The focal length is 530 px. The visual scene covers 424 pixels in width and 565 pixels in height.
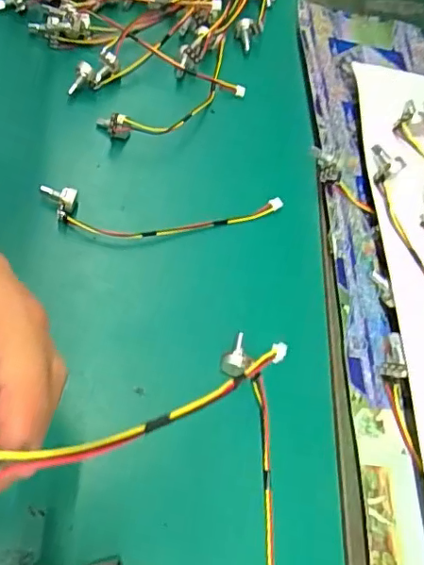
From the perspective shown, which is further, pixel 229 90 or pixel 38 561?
pixel 229 90

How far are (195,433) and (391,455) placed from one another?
11.4 centimetres

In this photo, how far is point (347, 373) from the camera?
0.334 m

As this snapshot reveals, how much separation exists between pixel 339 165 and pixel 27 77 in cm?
26.3

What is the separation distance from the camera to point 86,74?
372 millimetres

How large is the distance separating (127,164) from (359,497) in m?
0.261

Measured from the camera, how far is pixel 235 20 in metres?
0.416

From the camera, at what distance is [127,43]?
41.2cm

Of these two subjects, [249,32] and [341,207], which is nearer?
[341,207]

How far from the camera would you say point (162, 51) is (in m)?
0.396

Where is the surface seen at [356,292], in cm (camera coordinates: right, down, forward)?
(9.0, 0.6, 35.9)

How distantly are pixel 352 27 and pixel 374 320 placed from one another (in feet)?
0.849

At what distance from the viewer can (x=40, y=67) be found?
417 mm

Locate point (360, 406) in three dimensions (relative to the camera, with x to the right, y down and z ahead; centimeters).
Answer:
(8.3, 7.1, 32.8)

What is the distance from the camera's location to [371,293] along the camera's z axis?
361 mm

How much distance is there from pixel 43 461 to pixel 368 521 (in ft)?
0.723

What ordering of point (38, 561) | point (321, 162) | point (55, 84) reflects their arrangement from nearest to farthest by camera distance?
point (38, 561), point (321, 162), point (55, 84)

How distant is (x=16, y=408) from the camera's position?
0.145 m

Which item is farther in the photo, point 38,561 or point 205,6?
point 205,6

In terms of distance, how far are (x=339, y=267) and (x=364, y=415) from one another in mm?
94

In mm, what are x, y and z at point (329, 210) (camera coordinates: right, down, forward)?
(77, -50, 377)

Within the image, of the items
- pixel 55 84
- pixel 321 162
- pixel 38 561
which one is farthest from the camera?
pixel 55 84

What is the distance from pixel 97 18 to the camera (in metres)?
0.388
